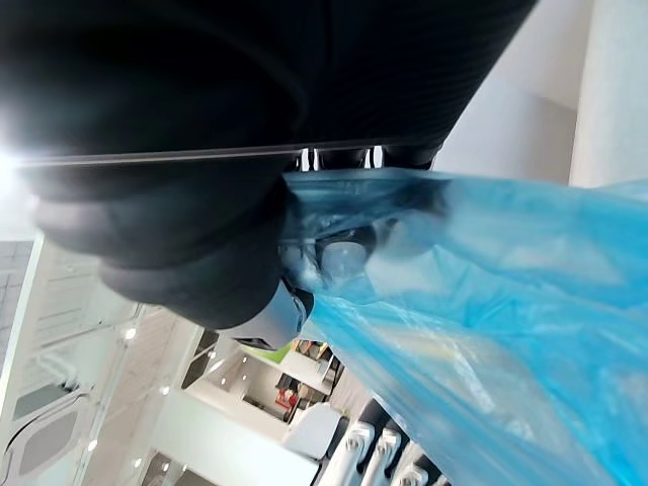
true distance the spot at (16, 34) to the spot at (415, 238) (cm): 8
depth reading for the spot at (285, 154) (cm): 6
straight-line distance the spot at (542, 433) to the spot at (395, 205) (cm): 8
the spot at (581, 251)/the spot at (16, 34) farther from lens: spot at (581, 251)
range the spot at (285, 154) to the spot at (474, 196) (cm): 5
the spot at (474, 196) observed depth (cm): 8
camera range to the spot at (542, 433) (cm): 9
